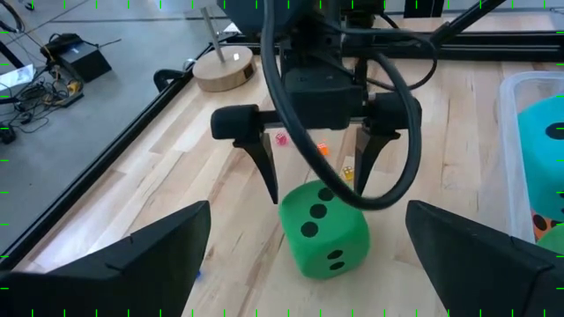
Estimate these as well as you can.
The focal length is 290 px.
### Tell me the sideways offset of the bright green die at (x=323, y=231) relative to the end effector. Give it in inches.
1.0 inches to the right

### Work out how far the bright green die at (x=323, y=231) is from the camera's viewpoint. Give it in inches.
approximately 10.7 inches

